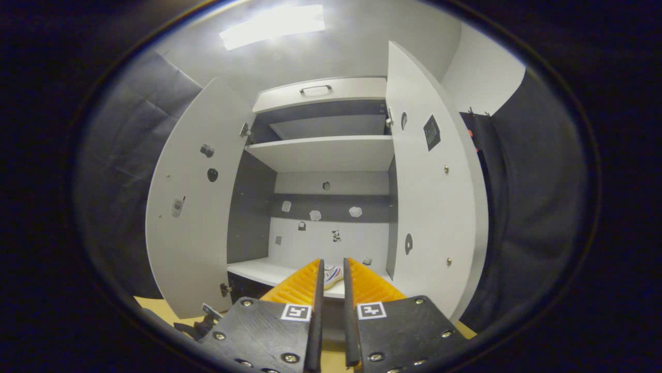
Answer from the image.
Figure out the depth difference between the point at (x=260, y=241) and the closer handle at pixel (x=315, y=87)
The front-to-back separation from the handle at pixel (x=315, y=87) back to the point at (x=260, y=241) is 3.9 inches.
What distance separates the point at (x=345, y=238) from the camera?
The range from the camera to the point at (x=345, y=238) is 24.2 inches.
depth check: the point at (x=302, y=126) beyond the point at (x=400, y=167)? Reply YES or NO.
YES.
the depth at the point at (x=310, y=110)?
Relative to the camera, the point at (x=310, y=110) sits at a depth of 20.7 inches.
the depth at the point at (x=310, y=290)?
The estimated depth of the point at (x=310, y=290) from the camera is 3.5 inches.
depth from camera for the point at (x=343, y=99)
The depth at the point at (x=343, y=99) is 18.5 inches.
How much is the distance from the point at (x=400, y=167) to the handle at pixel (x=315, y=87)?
Straight-line distance, the point at (x=400, y=167) to the handle at pixel (x=315, y=87): 18.0 inches.
